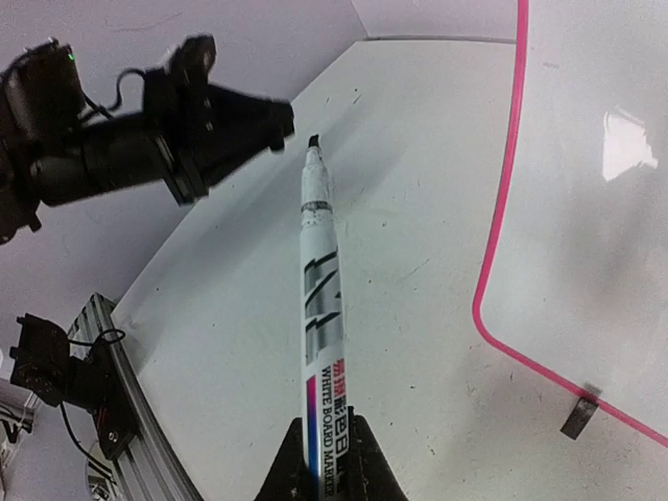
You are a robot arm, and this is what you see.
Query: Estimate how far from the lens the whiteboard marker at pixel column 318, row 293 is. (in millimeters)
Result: 84 millimeters
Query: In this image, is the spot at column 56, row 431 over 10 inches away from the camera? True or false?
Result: True
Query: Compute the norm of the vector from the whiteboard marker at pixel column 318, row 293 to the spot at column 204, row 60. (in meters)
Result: 0.275 meters
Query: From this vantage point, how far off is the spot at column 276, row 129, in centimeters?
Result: 25.2 centimeters
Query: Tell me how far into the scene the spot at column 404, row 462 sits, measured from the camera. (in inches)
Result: 9.0 inches
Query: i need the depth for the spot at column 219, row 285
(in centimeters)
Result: 43.2 centimeters
